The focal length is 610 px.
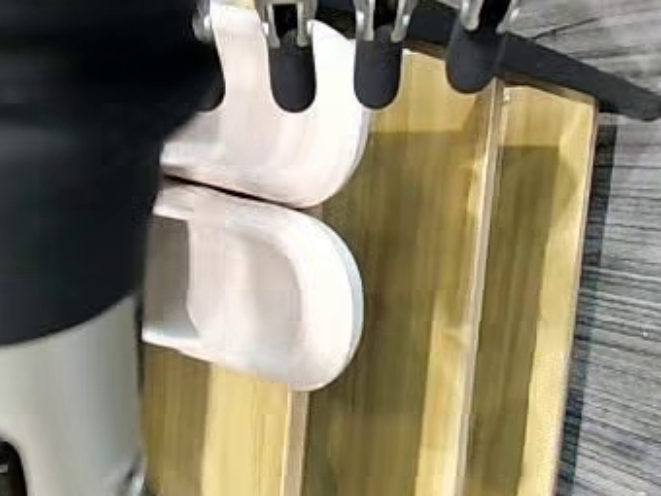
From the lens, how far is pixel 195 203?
36.4 centimetres

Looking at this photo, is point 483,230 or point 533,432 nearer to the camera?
point 483,230

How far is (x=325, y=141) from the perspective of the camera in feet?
0.985

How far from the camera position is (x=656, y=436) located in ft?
2.148

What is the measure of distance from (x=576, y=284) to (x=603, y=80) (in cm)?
19.1

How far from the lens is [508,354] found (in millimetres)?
635

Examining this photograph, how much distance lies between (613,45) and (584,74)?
194 millimetres

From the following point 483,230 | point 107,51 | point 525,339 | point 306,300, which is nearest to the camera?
point 107,51

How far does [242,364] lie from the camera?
0.336m

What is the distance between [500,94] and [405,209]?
0.107 m

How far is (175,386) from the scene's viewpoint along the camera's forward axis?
0.444 metres

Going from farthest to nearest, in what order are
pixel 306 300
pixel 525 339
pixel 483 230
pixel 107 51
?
pixel 525 339 → pixel 483 230 → pixel 306 300 → pixel 107 51

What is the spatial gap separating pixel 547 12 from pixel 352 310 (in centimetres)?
55.6

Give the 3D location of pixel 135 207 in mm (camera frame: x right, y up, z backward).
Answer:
(-20, 4, -60)

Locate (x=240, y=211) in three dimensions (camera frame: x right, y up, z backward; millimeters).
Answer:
(-52, 21, -342)

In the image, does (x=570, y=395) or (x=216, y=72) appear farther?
(x=570, y=395)

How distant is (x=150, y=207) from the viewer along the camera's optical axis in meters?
0.064

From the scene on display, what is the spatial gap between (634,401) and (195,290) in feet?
1.650

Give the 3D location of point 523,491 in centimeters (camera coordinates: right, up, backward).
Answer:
(18.6, -23.8, -63.7)

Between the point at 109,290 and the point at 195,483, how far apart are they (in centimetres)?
40.6

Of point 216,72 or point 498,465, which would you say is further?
point 498,465

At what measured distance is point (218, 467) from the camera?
0.409 m

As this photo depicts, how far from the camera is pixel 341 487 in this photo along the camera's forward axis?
1.746 ft
